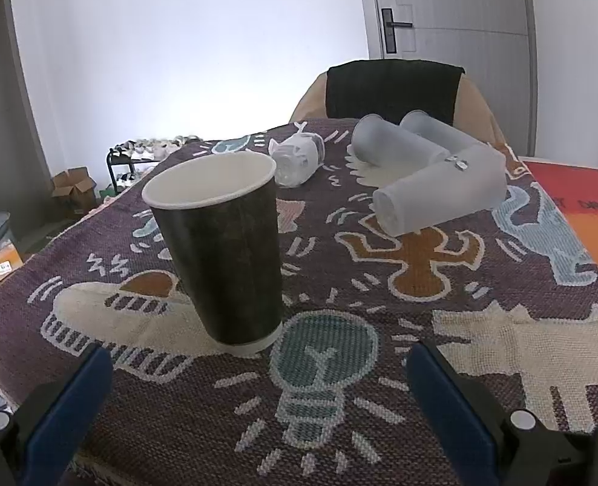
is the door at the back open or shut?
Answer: it looks shut
For this photo, is the purple woven cartoon-print blanket located at (379, 427) or the point at (71, 198) closer to the camera?
Answer: Closer: the purple woven cartoon-print blanket located at (379, 427)
quick check: the point at (83, 295) or the point at (505, 357) closer to cam?
Answer: The point at (505, 357) is closest.
34 centimetres — is the point at (251, 344) closer than that to the camera? (Y/N)
Answer: Y
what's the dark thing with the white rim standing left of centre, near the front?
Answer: it's a dark cup with a white inside.
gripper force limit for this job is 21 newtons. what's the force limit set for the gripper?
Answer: the gripper force limit is 21 newtons.
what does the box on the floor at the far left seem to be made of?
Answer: brown cardboard
